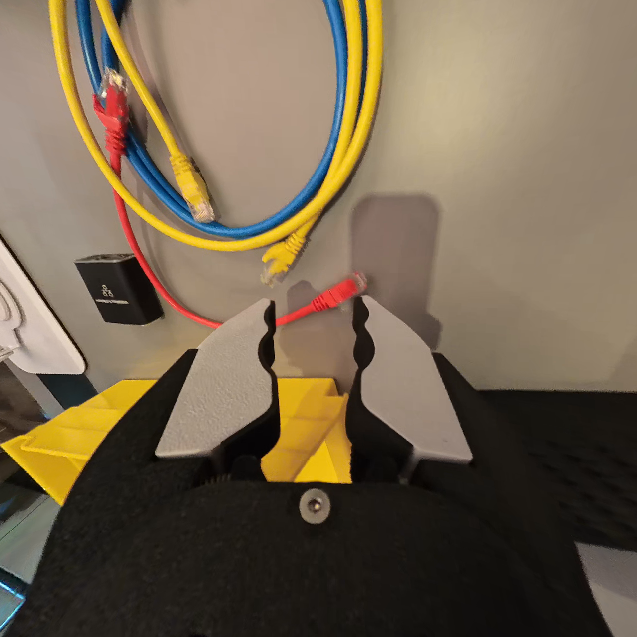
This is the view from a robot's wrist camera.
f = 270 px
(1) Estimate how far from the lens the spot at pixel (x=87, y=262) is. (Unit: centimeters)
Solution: About 21.2 centimeters.
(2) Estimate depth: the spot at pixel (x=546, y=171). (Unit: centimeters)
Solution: About 12.4 centimeters.
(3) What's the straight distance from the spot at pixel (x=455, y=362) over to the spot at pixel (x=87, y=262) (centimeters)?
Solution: About 28.8 centimeters.
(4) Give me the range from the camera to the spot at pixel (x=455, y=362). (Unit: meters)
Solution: About 0.181 meters.
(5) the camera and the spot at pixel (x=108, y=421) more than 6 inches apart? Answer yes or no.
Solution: Yes.
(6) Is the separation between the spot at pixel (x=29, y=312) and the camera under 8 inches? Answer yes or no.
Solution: No.
